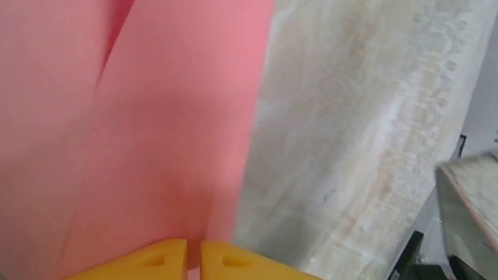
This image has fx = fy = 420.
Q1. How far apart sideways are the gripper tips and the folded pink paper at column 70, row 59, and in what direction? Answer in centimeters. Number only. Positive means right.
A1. -1.9

